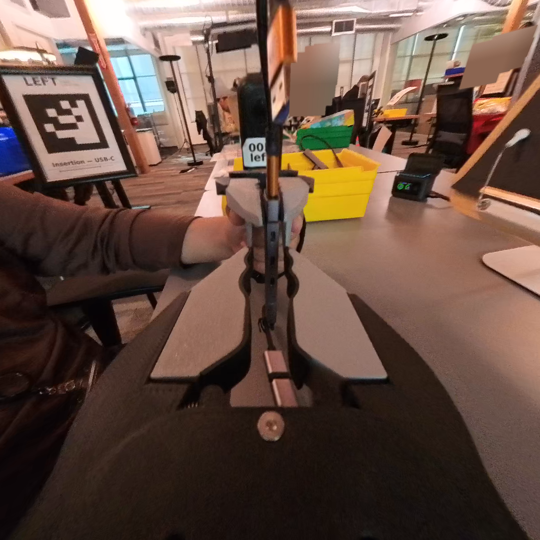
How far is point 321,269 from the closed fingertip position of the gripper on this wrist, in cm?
19.9

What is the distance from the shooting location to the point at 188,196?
3.280 m

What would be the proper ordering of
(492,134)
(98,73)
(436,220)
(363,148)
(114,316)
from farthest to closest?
(363,148) > (98,73) > (114,316) > (436,220) > (492,134)

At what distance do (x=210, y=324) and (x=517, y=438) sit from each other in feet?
0.750

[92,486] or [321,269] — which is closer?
[92,486]

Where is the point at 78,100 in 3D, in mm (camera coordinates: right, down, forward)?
(-546, -483, 645)

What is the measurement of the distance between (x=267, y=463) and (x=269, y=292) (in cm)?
11.4

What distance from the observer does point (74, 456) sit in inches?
1.90

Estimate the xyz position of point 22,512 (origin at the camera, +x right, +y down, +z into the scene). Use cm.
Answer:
(-22.4, 22.0, 20.5)

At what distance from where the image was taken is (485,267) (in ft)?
1.017

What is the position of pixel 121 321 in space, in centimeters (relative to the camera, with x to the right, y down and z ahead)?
(-87.6, 30.3, 133.7)

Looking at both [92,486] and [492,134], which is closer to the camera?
[92,486]

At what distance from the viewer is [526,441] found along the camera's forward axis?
15.5 centimetres

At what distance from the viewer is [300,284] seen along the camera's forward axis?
3.93 inches

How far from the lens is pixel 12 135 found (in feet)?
4.396

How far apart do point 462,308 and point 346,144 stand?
3.955 ft

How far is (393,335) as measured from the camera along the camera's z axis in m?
0.076

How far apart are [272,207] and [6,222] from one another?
1.293 ft

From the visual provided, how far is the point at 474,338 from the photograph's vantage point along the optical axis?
223 millimetres

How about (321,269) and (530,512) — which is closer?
(530,512)

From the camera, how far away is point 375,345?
2.87 inches

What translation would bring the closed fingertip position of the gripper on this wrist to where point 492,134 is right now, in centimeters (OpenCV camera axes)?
(28.0, -15.6, 13.2)

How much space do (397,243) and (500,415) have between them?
26.0 centimetres

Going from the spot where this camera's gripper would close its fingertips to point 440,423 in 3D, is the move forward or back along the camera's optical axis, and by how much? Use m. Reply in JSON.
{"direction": "back", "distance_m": 0.099}

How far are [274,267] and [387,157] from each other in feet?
3.348

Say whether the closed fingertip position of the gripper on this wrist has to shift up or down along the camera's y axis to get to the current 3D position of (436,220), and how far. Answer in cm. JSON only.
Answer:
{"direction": "up", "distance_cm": 8.2}

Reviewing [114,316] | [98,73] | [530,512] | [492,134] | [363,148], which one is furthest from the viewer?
[363,148]
